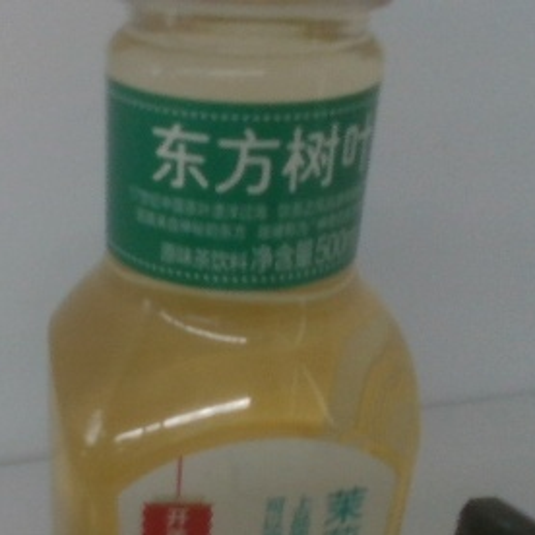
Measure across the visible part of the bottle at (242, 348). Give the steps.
True span: about 14.6 cm
Edge pixels: (51, 348), (406, 348)
Apparent span = 406 - 51 = 355 px
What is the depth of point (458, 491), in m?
0.334
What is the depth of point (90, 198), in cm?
29.5
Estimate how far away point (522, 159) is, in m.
0.325
